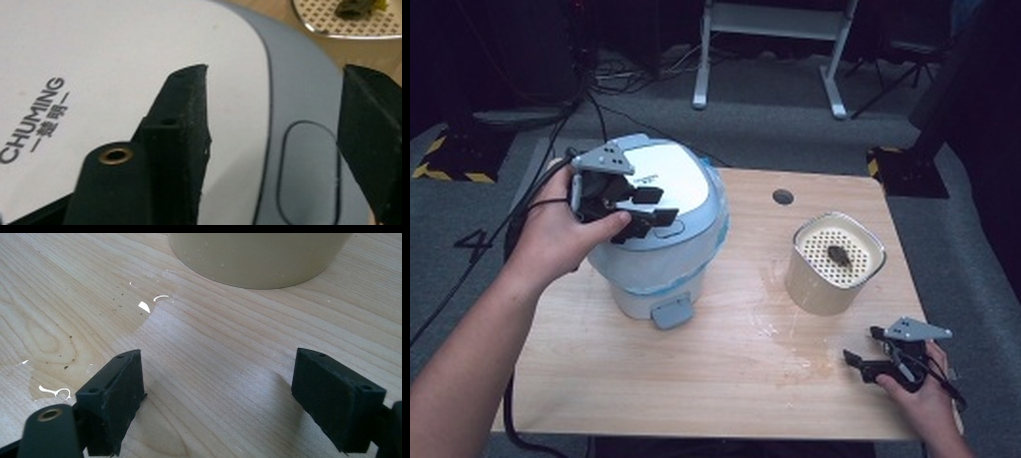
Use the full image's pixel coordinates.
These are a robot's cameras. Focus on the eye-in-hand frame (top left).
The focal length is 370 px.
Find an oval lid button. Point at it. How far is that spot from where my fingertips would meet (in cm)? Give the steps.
Where the fingertips would meet: pixel (282, 113), depth ≈ 11.2 cm
Oval lid button: pixel (307, 176), depth ≈ 12.2 cm
Forward = object depth - fingertip depth = 12.2 - 11.2 = 1.0 cm
Right of the fingertips ≈ 0.9 cm
Down from the fingertips ≈ 2.1 cm
Total distance = √(forward² + right² + down²) = √(1.0² + 0.9² + 2.1²) = 2.5 cm
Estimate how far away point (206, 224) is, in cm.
11.1
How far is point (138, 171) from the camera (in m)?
0.068
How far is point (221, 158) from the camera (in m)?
0.125
